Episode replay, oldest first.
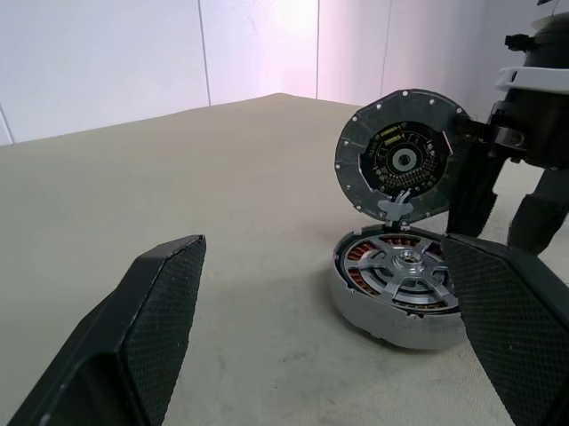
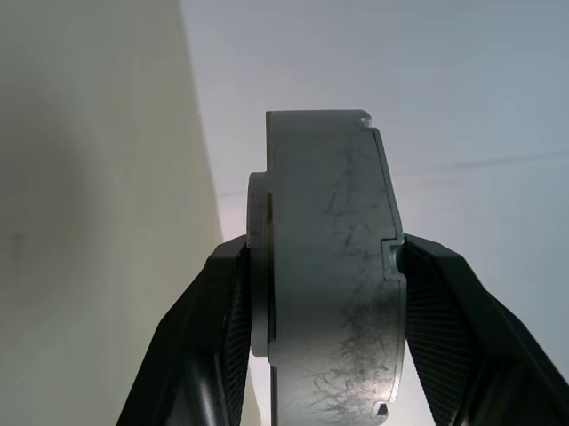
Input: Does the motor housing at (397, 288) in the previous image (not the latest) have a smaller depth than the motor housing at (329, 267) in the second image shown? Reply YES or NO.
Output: NO
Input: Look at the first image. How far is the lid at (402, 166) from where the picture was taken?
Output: 8.0 in
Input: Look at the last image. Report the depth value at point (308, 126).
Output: 3.9 in
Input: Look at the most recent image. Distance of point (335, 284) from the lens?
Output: 3.1 in
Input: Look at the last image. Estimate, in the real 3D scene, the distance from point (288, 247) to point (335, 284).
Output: 0.5 in
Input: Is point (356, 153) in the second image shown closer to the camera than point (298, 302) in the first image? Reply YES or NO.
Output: YES
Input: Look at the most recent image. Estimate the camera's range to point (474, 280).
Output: 2.8 in
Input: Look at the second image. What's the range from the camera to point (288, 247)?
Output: 3.2 in
